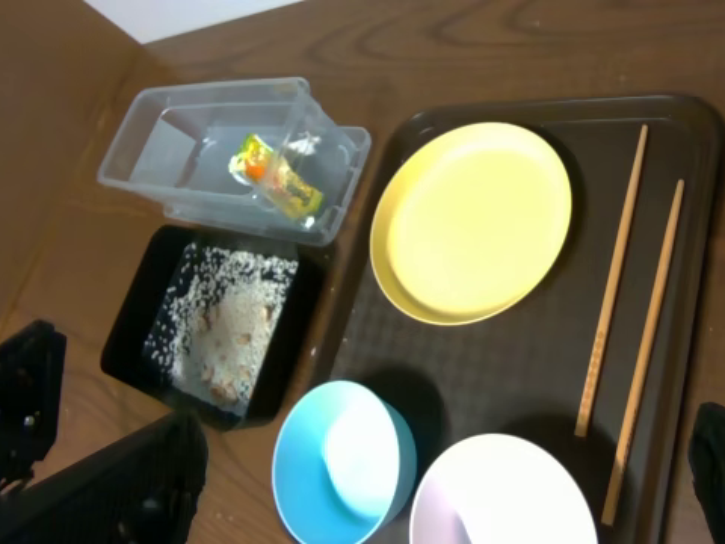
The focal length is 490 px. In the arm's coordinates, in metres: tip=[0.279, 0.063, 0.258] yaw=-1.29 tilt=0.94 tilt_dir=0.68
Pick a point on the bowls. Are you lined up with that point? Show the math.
Bowls: at (443, 484)
Going straight down, the gripper lands at: (636, 472)
Offset right in the image ≈ -0.120 m
Offset up in the image ≈ -0.007 m
Image right, in the arm's axes = (cos(yaw), sin(yaw)) = (cos(-1.29), sin(-1.29)) = (0.277, -0.961)
Image up, in the arm's axes = (-sin(yaw), cos(yaw)) = (0.961, 0.277)
Move = offset right × image right + offset up × image up = -0.120 × (0.277, -0.961) + (-0.007) × (0.961, 0.277) = (-0.040, 0.113) m
Target = tip + move = (0.279, 0.063) + (-0.040, 0.113) = (0.239, 0.176) m
Distance to move = √((-0.040)² + 0.113²) = 0.120 m
Lined up (within 0.02 m)? 0.120 ≥ 0.02, so no
